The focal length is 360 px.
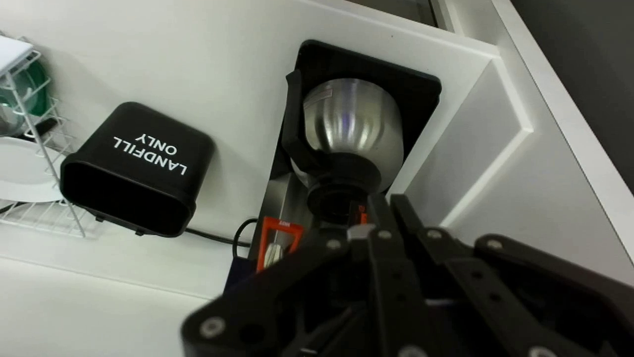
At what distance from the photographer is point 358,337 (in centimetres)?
8.4

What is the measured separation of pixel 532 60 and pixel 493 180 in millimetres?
159

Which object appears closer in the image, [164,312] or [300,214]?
[300,214]

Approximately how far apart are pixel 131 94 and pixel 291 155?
35.8 centimetres

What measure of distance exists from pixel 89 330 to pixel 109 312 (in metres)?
0.05

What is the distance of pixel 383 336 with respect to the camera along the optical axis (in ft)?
0.24

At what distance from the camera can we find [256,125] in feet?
2.08

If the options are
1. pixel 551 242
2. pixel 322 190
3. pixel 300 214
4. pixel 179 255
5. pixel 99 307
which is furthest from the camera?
pixel 179 255

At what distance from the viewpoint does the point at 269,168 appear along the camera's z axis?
711 mm

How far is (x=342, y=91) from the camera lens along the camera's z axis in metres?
0.52

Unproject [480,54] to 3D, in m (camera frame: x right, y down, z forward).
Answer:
(0.218, -0.170, 0.494)

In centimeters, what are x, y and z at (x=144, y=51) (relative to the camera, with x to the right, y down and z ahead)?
(-26.6, -19.4, 55.2)

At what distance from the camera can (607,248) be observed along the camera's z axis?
27.8 centimetres

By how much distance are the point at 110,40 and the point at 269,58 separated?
0.793ft

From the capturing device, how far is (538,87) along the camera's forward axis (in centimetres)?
40.5

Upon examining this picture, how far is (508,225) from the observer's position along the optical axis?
0.40 metres

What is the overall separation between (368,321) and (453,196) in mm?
462

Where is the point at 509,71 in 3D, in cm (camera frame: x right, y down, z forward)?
(24.5, -13.9, 46.9)

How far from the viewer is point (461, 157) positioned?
0.52 metres

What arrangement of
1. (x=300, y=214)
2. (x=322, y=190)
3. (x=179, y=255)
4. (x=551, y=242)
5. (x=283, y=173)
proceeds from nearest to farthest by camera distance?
(x=551, y=242) < (x=322, y=190) < (x=300, y=214) < (x=283, y=173) < (x=179, y=255)

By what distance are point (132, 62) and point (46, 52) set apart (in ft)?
0.45

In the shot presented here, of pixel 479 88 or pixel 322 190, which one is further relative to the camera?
pixel 479 88

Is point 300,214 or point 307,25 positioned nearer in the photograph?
point 307,25
